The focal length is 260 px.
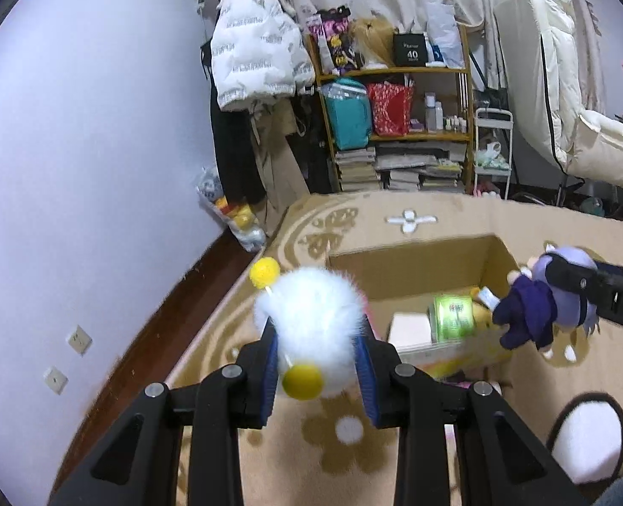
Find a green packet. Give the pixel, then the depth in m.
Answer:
(453, 317), 0.263 m

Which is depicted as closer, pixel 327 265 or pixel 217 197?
pixel 327 265

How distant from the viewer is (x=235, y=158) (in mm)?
1039

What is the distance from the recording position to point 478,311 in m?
0.285

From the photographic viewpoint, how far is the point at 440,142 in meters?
1.073

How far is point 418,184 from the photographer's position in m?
1.202

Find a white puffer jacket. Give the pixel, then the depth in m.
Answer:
[253,54], 0.699 m

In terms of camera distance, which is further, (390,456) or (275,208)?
(275,208)

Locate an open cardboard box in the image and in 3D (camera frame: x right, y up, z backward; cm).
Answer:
[411, 269], at (13.8, -2.3, -34.5)

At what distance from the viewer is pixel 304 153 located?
124.3 centimetres

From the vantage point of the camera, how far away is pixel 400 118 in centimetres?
102.0

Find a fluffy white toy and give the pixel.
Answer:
[313, 312]

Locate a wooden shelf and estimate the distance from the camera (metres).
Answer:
(406, 71), 0.872 metres

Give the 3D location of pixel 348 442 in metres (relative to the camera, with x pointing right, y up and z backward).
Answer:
(0.041, -0.218, -0.242)

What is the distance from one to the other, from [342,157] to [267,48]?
0.623 metres

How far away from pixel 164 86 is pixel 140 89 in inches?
5.07

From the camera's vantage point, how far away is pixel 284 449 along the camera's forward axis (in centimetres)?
24.4

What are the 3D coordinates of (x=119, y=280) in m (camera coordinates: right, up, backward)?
(-0.772, -0.110, -0.838)

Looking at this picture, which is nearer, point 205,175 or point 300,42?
point 300,42

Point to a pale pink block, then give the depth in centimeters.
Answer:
[411, 334], 28.1 centimeters

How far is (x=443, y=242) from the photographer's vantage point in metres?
0.312

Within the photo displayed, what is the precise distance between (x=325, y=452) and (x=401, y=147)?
1253 millimetres

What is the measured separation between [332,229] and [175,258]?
0.865 m
